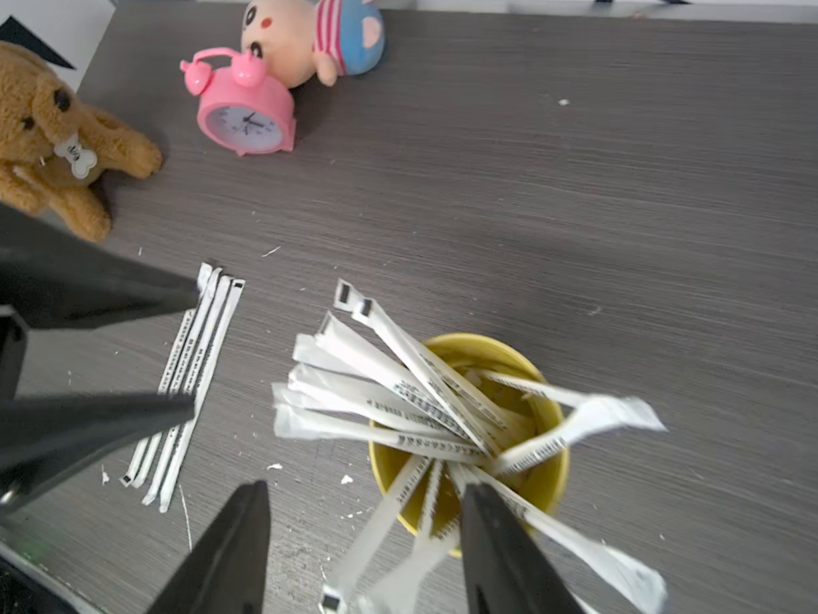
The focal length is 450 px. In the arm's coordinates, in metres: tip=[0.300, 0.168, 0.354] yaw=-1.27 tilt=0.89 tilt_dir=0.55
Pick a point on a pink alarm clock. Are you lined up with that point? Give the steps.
Pink alarm clock: at (246, 101)
Going straight down, the gripper lands at: (475, 465)
Offset right in the image: about -0.209 m
Offset up in the image: about 0.320 m
Image right, in the arm's axes = (cos(yaw), sin(yaw)) = (cos(-1.27), sin(-1.27)) = (0.296, -0.955)
Image up, in the arm's axes = (-sin(yaw), cos(yaw)) = (0.955, 0.296)
Move = offset right * image right + offset up * image up = -0.209 * (0.296, -0.955) + 0.320 * (0.955, 0.296) = (0.244, 0.294) m
New position = tip + move = (0.300, 0.168) + (0.244, 0.294) = (0.544, 0.462) m
Distance to move = sqrt(0.244^2 + 0.294^2) = 0.382 m
Lined up (within 0.02 m)? 0.382 >= 0.02, so no
